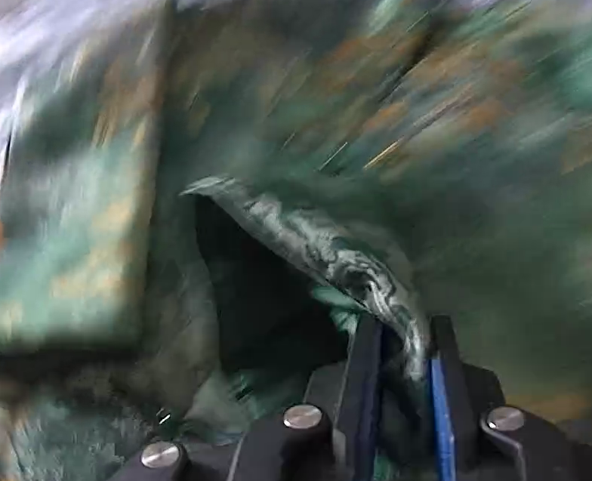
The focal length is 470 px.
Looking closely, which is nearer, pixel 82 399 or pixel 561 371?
pixel 561 371

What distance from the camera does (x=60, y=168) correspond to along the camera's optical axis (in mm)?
330

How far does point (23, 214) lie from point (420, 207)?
0.28 m

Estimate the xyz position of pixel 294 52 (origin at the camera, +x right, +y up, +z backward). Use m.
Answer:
(-0.007, 0.174, -0.412)

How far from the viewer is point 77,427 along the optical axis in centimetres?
21.0

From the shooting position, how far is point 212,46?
0.43 m

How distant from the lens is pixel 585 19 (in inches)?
13.84

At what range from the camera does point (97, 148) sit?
1.104ft

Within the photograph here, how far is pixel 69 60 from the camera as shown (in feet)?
1.29

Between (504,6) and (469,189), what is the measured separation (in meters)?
0.27

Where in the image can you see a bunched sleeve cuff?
(334, 255)

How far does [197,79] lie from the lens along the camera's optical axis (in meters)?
0.40

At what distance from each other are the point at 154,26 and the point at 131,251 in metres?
0.25

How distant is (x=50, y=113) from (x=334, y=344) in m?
0.33

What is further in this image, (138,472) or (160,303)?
(160,303)

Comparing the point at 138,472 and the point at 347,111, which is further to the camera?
the point at 347,111

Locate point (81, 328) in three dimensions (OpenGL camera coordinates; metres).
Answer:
(-0.117, -0.048, -0.229)

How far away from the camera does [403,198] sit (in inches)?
10.53
